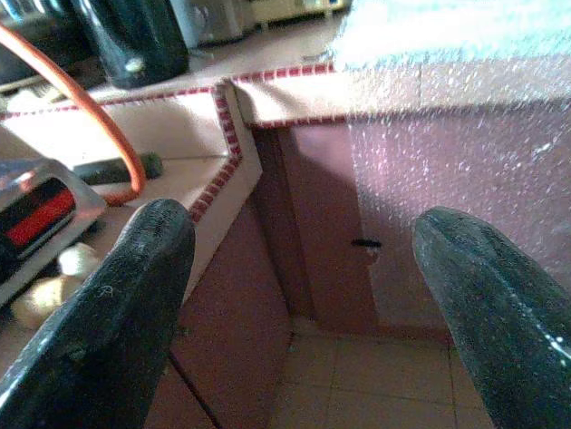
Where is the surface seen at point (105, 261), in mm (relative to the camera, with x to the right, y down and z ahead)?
(-35, 9, 71)

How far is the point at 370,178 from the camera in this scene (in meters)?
0.586

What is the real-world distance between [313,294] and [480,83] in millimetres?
559

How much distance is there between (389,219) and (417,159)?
12.7 centimetres

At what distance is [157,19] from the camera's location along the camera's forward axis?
598 millimetres

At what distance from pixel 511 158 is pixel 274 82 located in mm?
353

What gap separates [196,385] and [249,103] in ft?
1.437

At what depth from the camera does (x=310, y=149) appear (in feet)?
1.987

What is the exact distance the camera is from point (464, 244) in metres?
0.079

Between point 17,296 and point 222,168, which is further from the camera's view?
point 222,168

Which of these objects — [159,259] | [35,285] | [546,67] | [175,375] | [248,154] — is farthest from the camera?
[248,154]

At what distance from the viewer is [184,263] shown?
3.61 inches

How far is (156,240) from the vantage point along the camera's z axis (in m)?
0.079

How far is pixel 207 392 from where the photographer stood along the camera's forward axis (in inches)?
22.81

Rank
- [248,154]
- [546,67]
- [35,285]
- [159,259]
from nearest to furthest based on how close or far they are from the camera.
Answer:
[159,259], [35,285], [546,67], [248,154]

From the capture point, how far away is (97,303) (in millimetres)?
61

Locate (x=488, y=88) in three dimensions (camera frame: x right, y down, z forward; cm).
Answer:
(25.2, -15.7, 44.9)

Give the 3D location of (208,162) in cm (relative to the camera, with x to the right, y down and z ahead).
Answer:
(-12.3, -8.2, 57.7)

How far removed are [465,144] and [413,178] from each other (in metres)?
0.087

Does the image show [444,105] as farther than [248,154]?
No

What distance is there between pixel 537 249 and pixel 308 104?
433 millimetres

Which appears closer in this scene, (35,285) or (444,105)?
(35,285)

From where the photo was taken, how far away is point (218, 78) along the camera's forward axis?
57.7cm
